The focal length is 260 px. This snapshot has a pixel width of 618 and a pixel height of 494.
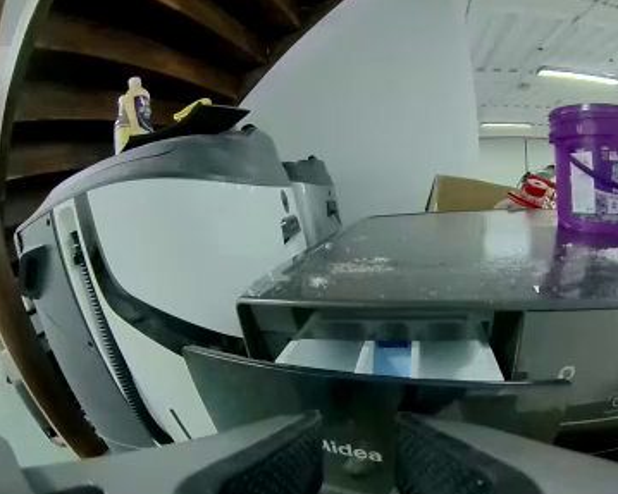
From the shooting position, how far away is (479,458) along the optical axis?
5.0 cm

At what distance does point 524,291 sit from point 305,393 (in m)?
0.14

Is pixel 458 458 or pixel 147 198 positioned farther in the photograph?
pixel 147 198

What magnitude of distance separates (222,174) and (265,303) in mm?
313

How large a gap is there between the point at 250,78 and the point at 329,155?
749mm

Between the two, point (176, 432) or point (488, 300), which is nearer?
point (488, 300)

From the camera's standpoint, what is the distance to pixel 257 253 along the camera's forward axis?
469mm

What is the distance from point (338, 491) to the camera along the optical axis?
0.11 metres

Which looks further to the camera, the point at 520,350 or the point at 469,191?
the point at 469,191

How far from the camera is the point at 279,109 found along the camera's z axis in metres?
1.58

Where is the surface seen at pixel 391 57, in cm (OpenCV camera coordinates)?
(42.9, -112.2, 133.6)

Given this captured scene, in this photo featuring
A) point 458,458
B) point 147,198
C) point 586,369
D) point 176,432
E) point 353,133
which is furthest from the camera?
point 353,133

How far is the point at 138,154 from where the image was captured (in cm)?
42.3

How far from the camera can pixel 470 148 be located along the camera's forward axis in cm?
130.1

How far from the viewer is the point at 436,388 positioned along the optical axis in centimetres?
9.0

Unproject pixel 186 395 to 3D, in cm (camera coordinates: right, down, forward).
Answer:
(-23.9, 26.4, 42.7)

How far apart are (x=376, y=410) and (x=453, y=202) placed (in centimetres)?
109.9

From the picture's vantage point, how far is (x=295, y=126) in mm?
1568

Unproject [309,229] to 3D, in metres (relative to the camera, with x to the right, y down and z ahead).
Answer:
(-0.001, -0.072, 1.091)

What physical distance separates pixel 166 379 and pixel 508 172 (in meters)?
6.01

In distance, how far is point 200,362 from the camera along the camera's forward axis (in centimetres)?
14.1

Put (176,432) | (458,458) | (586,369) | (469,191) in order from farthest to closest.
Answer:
(469,191)
(176,432)
(586,369)
(458,458)

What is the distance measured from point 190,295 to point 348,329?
0.34 metres
